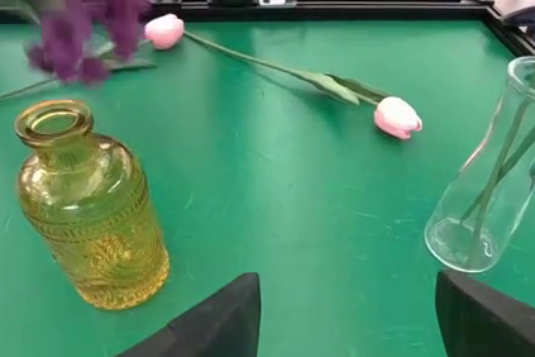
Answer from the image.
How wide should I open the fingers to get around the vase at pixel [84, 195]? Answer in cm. roughly 6.1 centimeters
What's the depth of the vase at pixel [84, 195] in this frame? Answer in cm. It's roughly 20.4 centimeters from the lens.
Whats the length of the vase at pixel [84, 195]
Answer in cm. Approximately 13.1 centimeters.
